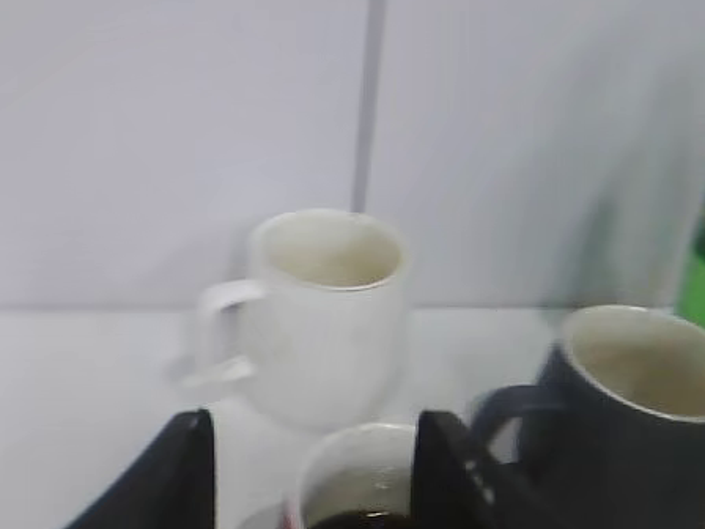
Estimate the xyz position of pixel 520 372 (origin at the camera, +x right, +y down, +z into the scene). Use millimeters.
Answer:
(98, 64, 466)

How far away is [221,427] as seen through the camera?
15.56 inches

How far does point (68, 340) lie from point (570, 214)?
314 millimetres

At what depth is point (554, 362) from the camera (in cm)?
34.4

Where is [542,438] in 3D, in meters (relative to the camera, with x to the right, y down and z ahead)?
(0.082, 0.076, 0.345)

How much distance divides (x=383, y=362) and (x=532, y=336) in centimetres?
14.4

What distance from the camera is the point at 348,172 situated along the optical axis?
0.45 meters

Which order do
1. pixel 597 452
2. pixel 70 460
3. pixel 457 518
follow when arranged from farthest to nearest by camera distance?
1. pixel 70 460
2. pixel 597 452
3. pixel 457 518

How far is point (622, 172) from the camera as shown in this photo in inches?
19.12

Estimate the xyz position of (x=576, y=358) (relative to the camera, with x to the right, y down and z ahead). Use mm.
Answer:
(100, 42, 359)

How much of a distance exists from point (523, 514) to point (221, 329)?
1.174ft

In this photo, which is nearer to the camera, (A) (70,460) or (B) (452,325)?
(A) (70,460)

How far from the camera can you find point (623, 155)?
47.9 centimetres

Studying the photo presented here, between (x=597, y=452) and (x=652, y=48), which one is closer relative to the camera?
(x=597, y=452)

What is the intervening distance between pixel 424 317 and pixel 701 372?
181 millimetres

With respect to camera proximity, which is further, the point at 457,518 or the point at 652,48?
the point at 652,48

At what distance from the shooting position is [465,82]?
0.44 m

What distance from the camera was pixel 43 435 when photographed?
1.229ft

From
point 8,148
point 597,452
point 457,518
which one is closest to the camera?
point 457,518

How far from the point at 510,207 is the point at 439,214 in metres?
0.04

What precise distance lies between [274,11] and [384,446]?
230 mm

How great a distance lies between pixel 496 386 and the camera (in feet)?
1.48

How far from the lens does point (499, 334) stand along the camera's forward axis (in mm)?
498
